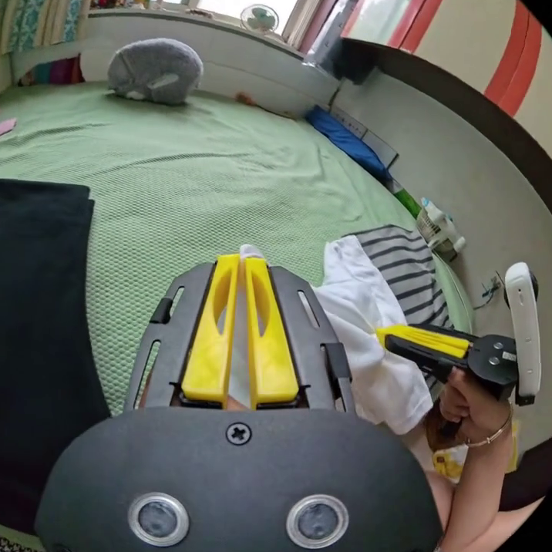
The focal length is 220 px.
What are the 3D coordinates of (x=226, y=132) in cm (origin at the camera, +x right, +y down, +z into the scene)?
(-17.2, -54.0, 69.5)

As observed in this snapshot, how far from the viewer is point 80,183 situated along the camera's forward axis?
0.924 ft

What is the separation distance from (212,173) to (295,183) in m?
0.255

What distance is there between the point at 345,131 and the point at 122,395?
1690mm

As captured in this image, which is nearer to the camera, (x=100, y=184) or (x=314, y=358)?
(x=314, y=358)

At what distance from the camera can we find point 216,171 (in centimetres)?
48.8

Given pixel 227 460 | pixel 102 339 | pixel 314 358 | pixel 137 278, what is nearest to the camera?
pixel 227 460

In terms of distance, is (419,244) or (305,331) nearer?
(305,331)

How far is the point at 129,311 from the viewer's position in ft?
0.759

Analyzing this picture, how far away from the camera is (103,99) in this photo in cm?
53.4

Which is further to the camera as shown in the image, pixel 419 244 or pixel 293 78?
pixel 293 78

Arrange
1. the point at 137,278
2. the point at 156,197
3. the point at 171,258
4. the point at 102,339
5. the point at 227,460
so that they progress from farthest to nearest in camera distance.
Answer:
the point at 156,197 → the point at 171,258 → the point at 137,278 → the point at 102,339 → the point at 227,460

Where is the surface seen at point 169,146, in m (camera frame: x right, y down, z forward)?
(-0.283, -0.360, 0.482)

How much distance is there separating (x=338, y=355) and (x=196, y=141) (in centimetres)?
71.1

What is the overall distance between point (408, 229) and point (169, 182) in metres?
0.946

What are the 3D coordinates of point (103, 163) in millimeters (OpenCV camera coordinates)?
(-370, -251, 335)

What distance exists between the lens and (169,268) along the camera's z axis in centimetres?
29.1

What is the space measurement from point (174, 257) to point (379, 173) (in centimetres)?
130.9

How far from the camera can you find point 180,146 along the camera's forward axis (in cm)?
50.4

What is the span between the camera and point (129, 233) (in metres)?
0.283

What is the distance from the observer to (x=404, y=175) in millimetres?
1187

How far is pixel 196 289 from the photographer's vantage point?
92mm

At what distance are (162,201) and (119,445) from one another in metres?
0.402
